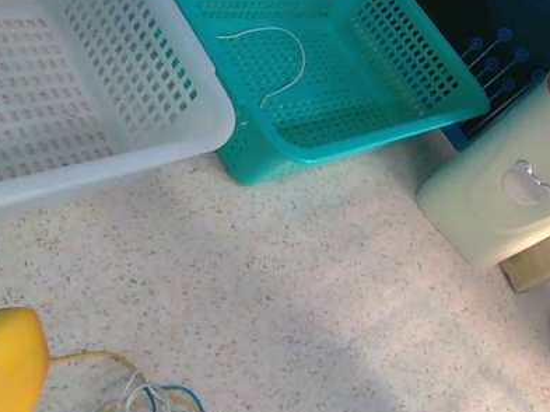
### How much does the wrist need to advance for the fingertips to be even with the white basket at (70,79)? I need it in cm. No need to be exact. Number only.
36

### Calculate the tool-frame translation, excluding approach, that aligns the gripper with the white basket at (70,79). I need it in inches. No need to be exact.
left: 8 / down: 4

